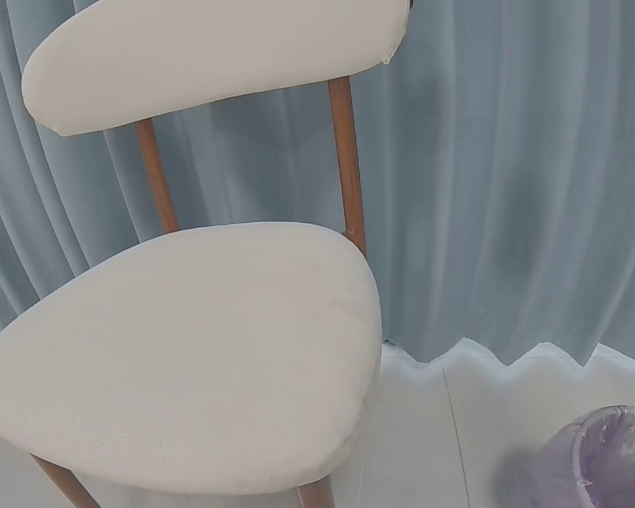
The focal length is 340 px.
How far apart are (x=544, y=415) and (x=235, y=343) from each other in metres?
0.726

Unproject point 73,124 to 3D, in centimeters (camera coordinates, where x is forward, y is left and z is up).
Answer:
(40.4, 32.2, 19.5)

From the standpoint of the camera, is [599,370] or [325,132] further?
[599,370]

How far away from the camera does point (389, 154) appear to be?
2.142 feet

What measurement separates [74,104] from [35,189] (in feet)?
1.409

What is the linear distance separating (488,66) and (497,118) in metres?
0.105

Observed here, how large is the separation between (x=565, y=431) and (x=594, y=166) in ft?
1.770

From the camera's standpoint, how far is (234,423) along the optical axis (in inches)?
6.37

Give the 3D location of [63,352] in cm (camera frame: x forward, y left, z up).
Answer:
(23.7, 21.6, -7.1)

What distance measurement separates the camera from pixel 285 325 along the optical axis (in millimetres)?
233

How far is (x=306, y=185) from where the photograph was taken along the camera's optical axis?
674 millimetres

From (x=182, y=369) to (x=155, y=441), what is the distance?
5.6 cm

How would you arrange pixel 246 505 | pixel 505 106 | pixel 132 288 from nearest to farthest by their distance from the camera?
pixel 132 288 → pixel 246 505 → pixel 505 106

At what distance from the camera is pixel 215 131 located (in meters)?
0.565

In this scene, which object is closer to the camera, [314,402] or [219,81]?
[314,402]

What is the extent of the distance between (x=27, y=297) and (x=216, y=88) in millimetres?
821

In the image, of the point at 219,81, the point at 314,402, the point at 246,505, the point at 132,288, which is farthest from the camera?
the point at 246,505

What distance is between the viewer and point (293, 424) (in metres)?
0.158

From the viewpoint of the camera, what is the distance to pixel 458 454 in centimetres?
54.5

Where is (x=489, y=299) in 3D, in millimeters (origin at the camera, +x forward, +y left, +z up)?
(732, -394, -89)

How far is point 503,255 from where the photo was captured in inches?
26.74

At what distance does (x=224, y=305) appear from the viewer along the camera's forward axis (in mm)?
269

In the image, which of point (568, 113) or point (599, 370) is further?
point (599, 370)
